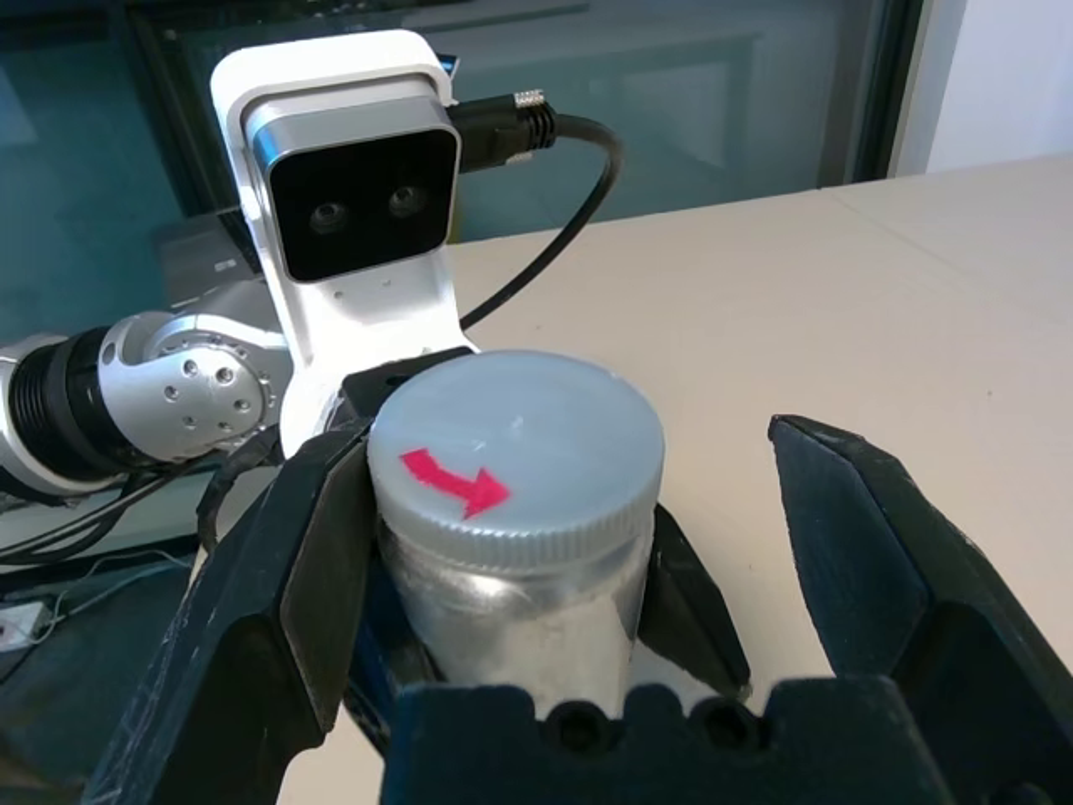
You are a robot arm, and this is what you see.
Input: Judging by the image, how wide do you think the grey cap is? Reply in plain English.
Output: 5.1cm or so.
